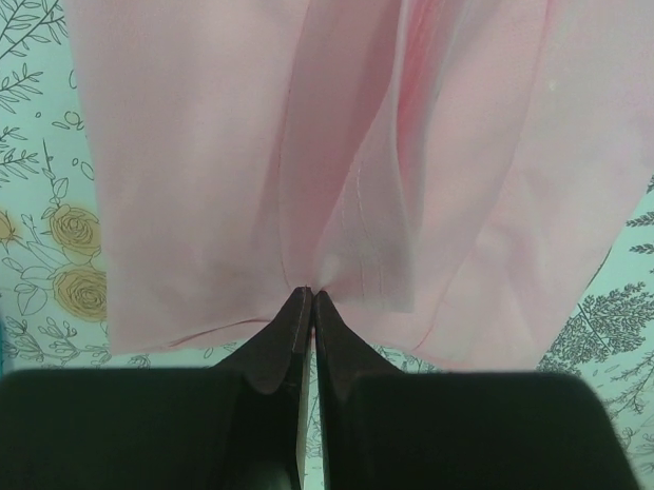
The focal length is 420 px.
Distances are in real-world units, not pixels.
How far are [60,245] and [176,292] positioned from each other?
62mm

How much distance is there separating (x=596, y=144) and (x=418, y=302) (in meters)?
0.10

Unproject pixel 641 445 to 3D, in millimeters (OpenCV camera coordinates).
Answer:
(229, 145, 303)

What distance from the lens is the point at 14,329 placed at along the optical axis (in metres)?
0.23

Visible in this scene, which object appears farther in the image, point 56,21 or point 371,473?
point 56,21

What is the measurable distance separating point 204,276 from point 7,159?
0.10 meters

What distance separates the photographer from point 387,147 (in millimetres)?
169

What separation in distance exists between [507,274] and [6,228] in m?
0.25

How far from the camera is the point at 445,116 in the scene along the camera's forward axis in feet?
0.55

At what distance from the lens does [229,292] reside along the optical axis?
21.1cm

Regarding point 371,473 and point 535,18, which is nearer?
point 371,473

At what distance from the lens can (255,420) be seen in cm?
4.3

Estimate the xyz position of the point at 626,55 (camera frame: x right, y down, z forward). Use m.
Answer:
(0.115, -0.073, 0.161)

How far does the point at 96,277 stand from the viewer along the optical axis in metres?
0.21

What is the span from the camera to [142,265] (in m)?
0.20

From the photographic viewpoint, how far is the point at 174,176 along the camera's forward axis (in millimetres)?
181

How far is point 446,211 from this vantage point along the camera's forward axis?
0.18 metres

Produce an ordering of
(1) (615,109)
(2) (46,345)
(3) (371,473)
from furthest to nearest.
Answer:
(2) (46,345), (1) (615,109), (3) (371,473)

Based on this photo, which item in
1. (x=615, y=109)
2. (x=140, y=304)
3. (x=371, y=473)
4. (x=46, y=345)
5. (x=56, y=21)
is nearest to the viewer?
(x=371, y=473)

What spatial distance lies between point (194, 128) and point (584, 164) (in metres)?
0.17

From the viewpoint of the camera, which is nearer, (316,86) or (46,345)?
(316,86)

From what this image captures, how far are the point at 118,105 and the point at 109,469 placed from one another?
0.559 feet

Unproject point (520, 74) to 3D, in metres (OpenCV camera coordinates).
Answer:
(0.076, -0.067, 0.163)
